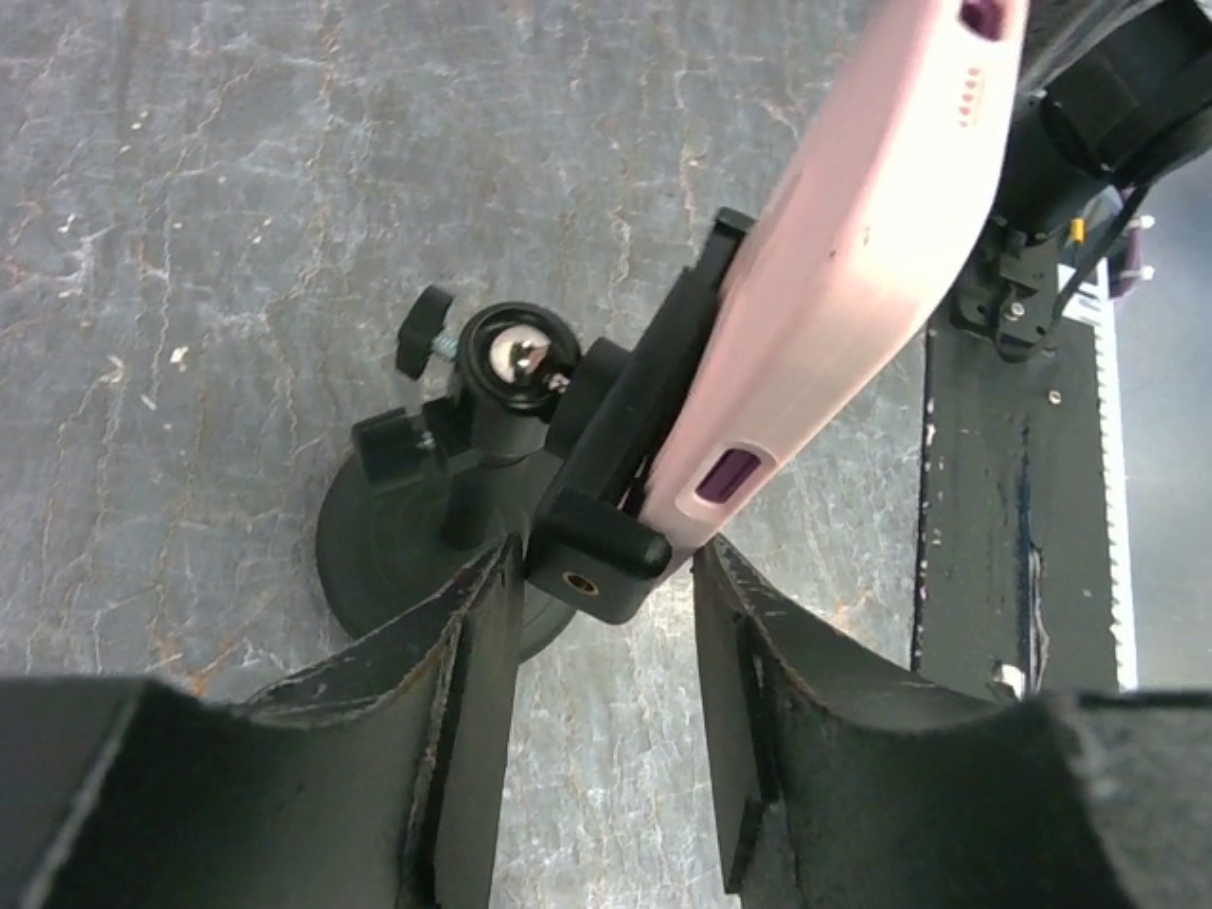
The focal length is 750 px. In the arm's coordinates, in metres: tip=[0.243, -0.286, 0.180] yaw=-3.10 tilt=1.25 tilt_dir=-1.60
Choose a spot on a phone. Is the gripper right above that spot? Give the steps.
Phone: pixel (864, 235)
Spot straight below the gripper: (608, 549)
Offset right in the image ≈ 0.010 m
Offset up in the image ≈ 0.015 m
Image right, in the arm's axes = (cos(yaw), sin(yaw)) = (cos(-3.10), sin(-3.10)) = (-0.999, -0.042)
Image up, in the arm's axes = (-sin(yaw), cos(yaw)) = (0.042, -0.999)
Move = offset right · image right + offset up · image up = 0.010 · (-0.999, -0.042) + 0.015 · (0.042, -0.999) = (-0.009, -0.015) m
Target = tip + move = (0.243, -0.286) + (-0.009, -0.015) = (0.234, -0.301) m
Distance to move = √((-0.009)² + (-0.015)²) = 0.017 m
Lined up (within 0.02 m)? 0.017 < 0.02, so yes
